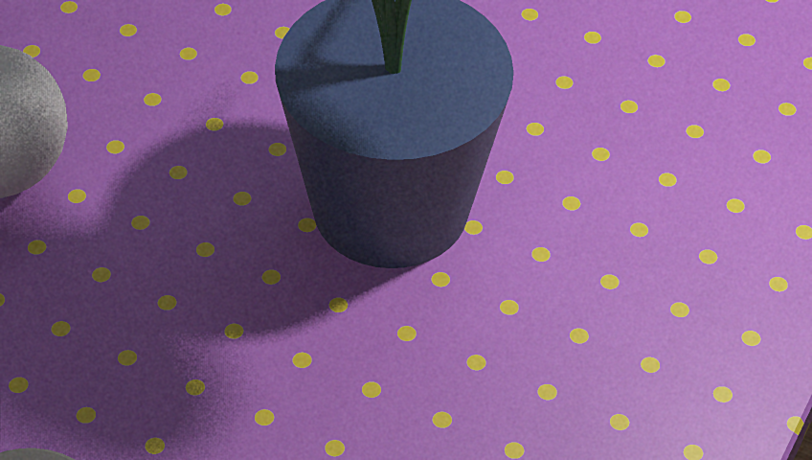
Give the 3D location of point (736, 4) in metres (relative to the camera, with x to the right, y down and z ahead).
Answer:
(0.158, -0.107, 1.079)

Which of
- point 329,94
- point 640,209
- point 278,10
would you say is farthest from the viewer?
point 278,10

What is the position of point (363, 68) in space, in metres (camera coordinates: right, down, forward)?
(-0.017, -0.066, 0.927)

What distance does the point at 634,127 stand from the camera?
1.028m

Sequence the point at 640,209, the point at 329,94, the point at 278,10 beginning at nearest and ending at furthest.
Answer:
the point at 329,94 → the point at 640,209 → the point at 278,10

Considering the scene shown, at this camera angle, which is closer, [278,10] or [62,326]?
[62,326]

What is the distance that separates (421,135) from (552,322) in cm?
10.8

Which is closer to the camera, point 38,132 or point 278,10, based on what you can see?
point 38,132

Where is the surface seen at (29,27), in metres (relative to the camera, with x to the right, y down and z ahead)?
(-0.176, -0.095, 1.060)

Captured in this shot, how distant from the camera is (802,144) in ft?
3.359

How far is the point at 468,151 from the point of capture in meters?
0.911

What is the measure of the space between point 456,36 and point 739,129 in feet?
0.531

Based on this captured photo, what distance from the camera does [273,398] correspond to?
0.930m

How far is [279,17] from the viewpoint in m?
1.067

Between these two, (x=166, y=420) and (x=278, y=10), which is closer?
(x=166, y=420)

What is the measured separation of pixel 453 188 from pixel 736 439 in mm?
154

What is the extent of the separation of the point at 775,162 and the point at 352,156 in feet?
0.723

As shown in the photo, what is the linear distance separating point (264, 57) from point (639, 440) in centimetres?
26.5

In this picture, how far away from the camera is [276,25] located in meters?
1.064

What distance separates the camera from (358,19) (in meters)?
0.945

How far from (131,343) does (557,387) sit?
17.8 centimetres

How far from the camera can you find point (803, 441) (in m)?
1.823

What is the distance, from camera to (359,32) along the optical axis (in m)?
0.940
